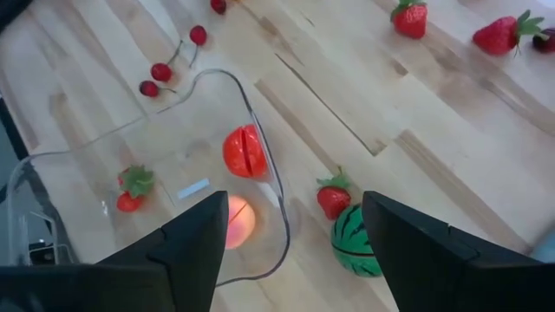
What would it take, sideways and vertically, for the arm to point at the strawberry @ (409,14)?
Answer:
right by 12.2 centimeters, then up by 8.9 centimeters
how do i move the hand so it points straight at the red cherry @ (160,70), left/right and up/down
Answer:
left by 16.0 centimeters, then up by 3.0 centimeters
Should you shift left or right to be lined up with the peach @ (241,221)?
Answer:
left
Distance of the red tomato @ (244,152) from the gripper fingertips?
Answer:
about 16.7 centimeters
In the wrist camera, up or down from the end effector centerline, how far is the peach @ (241,221)?
Answer:
down by 10.2 centimeters
I want to know how far the strawberry @ (409,14) is from the camera.
Answer:
about 28.0 centimeters
